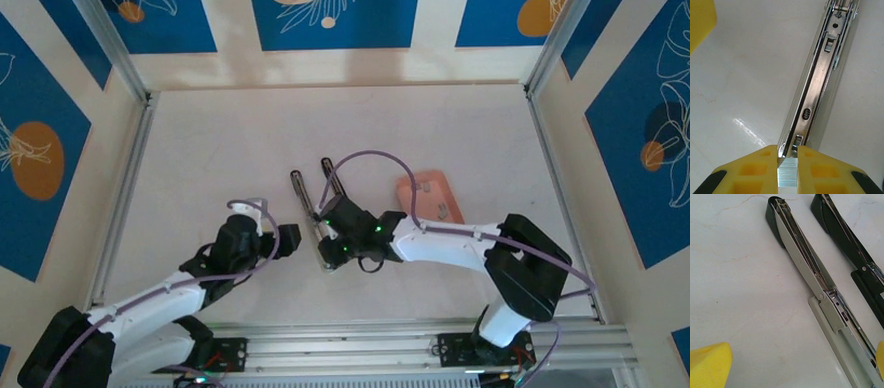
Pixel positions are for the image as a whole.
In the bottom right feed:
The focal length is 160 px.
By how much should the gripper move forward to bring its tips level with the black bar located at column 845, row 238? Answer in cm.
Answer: 17.6 cm
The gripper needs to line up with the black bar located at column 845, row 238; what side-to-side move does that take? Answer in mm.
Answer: 63 mm to the right
